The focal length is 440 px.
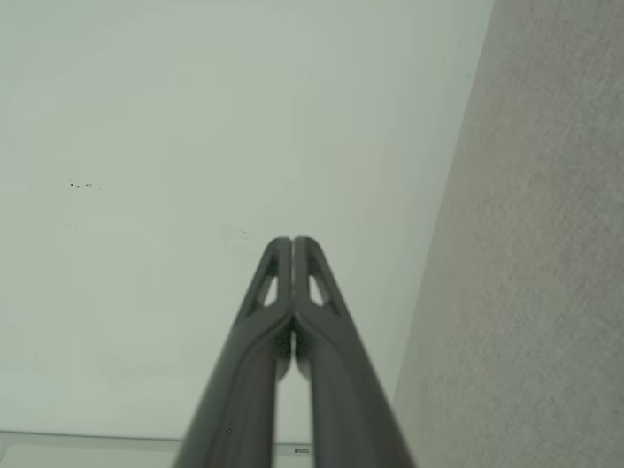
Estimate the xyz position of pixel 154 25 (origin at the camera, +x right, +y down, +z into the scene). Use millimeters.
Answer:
(-197, -262, 523)

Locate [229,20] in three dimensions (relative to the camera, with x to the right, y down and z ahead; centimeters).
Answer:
(-10.1, -26.3, 51.9)

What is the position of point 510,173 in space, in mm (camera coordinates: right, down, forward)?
(127, -39, 281)

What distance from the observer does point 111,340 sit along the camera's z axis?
846 millimetres

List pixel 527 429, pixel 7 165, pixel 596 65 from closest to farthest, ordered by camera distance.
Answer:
pixel 596 65 → pixel 527 429 → pixel 7 165

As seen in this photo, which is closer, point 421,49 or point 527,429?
point 527,429

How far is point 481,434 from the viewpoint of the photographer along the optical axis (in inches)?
12.34

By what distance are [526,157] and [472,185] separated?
8.7cm

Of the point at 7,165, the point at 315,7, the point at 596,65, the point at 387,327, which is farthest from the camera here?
the point at 387,327

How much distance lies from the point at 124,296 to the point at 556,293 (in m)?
0.736

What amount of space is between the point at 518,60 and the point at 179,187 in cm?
51.1

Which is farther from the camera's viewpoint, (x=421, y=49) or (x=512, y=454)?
(x=421, y=49)

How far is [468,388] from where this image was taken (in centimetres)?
34.2

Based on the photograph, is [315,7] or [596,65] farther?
[315,7]

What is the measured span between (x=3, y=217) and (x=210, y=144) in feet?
1.263

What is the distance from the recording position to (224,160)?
0.631 metres

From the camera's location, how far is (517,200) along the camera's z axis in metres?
0.270

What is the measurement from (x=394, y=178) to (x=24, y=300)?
28.04 inches

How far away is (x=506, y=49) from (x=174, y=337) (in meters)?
0.758

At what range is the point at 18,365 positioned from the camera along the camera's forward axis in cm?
84.4

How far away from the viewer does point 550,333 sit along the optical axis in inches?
9.14

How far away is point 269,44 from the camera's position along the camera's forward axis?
1.755 ft

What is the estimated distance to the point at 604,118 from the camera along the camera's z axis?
195 millimetres
